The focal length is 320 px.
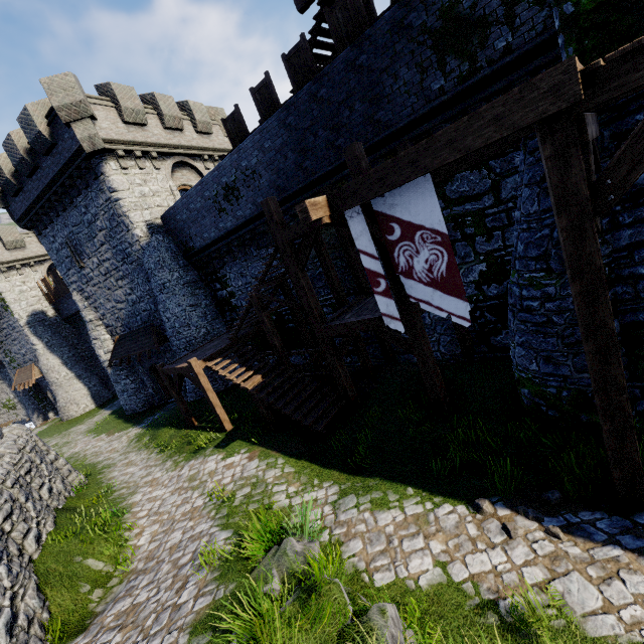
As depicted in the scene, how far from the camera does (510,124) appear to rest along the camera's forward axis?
383cm

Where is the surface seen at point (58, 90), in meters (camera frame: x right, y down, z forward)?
(-11.82, -10.42, 14.47)

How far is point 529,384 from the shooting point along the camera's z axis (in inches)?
267

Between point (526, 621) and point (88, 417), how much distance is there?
32395 millimetres

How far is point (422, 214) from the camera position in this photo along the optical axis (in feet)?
17.7

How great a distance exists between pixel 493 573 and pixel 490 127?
19.8ft

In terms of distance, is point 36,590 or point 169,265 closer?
point 36,590

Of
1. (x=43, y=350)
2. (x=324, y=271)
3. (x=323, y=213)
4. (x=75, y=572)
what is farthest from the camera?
(x=43, y=350)

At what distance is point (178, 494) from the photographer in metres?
9.98

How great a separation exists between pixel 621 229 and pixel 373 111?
277 inches

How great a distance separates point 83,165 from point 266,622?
20201 millimetres

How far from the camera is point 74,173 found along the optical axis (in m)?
16.6

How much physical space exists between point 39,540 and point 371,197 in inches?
433

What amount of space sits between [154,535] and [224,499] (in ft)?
6.90

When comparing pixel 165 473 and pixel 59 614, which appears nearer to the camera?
pixel 59 614

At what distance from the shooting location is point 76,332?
30.6m

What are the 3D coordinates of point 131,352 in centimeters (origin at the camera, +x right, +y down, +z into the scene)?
(-1181, 190, 1994)

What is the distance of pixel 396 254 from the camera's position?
19.5 feet

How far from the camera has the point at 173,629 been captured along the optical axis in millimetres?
4867

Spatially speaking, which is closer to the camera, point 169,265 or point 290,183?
point 290,183

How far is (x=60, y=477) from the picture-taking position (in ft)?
38.7

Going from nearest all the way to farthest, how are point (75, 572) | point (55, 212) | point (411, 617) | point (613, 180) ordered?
point (613, 180) < point (411, 617) < point (75, 572) < point (55, 212)

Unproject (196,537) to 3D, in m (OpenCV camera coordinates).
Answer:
(-2.87, 4.94, 7.38)
